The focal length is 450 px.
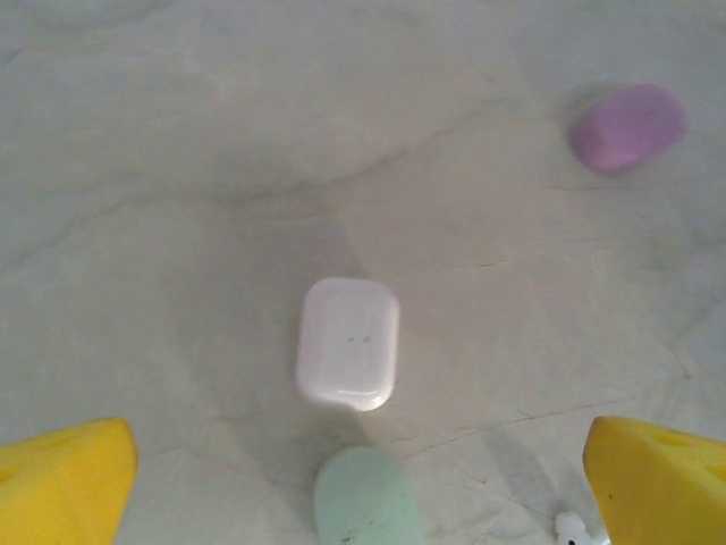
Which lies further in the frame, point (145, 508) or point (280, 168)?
point (280, 168)

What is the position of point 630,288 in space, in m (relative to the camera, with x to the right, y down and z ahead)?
(0.154, 0.008, 0.248)

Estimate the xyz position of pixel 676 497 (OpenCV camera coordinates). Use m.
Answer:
(0.049, 0.034, 0.068)

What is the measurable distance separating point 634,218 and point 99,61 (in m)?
0.31

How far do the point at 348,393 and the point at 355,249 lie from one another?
7.4 cm

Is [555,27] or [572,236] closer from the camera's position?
[572,236]

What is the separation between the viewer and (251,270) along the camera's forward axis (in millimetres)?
219

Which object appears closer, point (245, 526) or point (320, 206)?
point (245, 526)

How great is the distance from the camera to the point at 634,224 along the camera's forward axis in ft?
0.85

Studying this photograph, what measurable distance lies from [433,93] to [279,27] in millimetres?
96

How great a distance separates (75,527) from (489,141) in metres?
0.25

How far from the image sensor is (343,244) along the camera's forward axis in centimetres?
22.9

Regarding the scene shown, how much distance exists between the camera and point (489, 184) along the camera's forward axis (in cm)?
25.0

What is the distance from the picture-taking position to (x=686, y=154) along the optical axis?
0.28m

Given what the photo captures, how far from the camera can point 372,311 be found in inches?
7.97

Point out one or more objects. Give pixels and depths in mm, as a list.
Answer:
- white earbud (573,528): 209 mm
- mint green case (365,500): 182 mm
- white charging case (347,343): 197 mm

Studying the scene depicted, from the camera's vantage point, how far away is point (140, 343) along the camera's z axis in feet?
0.67

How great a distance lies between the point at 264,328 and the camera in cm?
21.3
